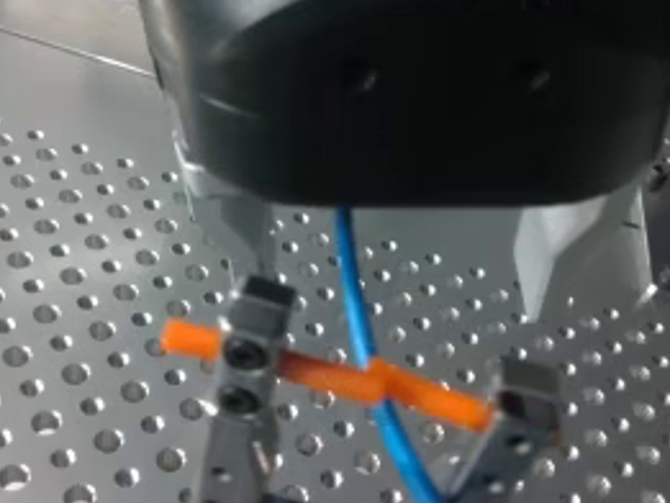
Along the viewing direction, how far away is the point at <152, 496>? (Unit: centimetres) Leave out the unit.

23.2

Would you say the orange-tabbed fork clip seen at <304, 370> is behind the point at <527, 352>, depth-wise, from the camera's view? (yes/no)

No.

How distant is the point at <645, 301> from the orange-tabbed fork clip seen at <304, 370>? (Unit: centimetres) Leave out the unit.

30.6

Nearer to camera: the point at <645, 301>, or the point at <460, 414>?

point at <460, 414>

